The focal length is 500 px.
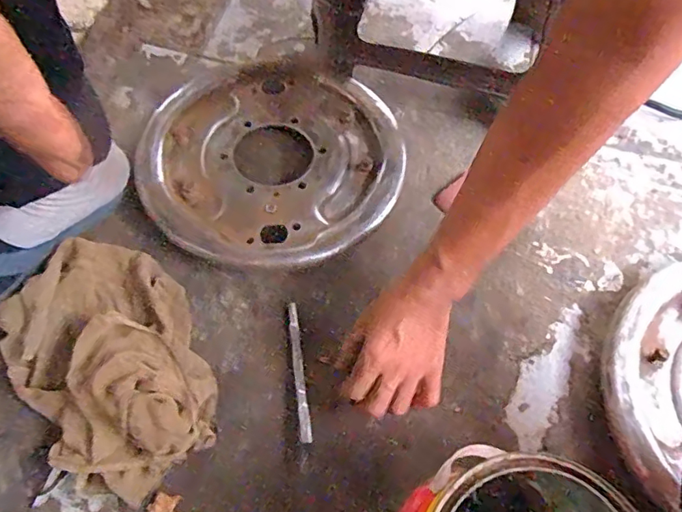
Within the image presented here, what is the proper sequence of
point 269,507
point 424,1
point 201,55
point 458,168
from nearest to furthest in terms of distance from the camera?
point 269,507
point 458,168
point 201,55
point 424,1

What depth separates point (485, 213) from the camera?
1.204 feet

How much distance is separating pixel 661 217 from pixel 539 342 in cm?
22.9

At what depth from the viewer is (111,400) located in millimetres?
425

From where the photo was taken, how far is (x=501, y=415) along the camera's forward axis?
48.9 cm

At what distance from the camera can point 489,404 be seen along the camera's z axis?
495 millimetres

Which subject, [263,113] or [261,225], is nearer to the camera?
[261,225]

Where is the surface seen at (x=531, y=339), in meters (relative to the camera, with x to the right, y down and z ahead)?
(0.202, 0.088, 0.530)

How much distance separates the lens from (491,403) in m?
0.50

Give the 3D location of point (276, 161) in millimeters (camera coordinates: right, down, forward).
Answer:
(-76, -111, 587)

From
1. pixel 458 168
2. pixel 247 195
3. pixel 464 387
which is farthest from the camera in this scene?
pixel 458 168

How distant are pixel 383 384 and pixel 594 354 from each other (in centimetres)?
24.4

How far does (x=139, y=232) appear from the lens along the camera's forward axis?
1.872 ft

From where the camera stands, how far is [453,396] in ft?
1.63

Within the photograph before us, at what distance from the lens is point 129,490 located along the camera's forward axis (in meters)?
0.43

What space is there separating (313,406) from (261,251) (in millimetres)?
165

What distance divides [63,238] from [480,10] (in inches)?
25.71

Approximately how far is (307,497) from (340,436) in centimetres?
6.0

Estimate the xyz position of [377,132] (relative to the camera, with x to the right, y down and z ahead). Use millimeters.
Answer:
(44, -149, 603)

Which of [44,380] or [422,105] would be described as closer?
[44,380]

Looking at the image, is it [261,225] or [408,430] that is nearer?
[408,430]

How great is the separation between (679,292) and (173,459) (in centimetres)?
52.4

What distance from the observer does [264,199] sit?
0.55 metres
